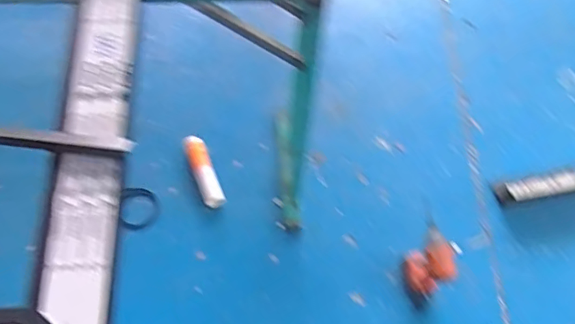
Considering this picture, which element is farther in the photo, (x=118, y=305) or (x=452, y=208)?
(x=452, y=208)

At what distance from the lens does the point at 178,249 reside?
148.7 cm

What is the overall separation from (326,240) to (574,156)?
82.3 centimetres

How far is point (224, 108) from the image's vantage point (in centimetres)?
172.5

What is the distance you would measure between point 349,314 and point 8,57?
101.9 cm

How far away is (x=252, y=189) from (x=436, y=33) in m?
0.897

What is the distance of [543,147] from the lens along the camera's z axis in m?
1.654

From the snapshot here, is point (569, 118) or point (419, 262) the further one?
point (569, 118)

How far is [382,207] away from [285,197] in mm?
292

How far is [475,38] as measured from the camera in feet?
6.165

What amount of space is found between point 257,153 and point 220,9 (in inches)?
30.53

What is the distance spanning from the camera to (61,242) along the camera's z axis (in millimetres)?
585

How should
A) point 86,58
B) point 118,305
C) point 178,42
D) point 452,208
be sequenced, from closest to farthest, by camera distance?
point 86,58 < point 118,305 < point 452,208 < point 178,42

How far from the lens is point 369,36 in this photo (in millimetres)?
1857

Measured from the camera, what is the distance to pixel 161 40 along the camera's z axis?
1.867 meters

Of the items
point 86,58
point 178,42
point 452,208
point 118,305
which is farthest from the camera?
point 178,42

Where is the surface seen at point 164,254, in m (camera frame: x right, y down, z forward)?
(-0.347, 0.260, 1.473)

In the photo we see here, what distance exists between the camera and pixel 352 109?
168.7 cm

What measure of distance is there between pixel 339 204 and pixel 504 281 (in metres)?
0.534

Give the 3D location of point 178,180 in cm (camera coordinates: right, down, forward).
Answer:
(-32.6, 5.6, 156.9)

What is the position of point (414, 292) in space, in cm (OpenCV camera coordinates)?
(34.2, 35.1, 141.3)

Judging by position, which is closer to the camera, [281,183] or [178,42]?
[281,183]

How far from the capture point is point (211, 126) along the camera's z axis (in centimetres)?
168.5
